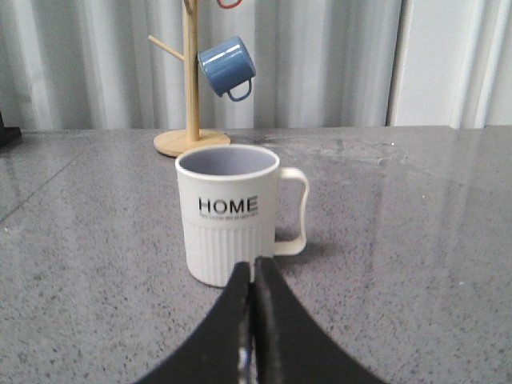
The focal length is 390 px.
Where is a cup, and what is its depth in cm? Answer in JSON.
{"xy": [228, 183], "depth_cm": 27.9}
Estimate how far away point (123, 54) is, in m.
0.727
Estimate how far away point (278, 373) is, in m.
0.061
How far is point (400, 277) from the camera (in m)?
0.334
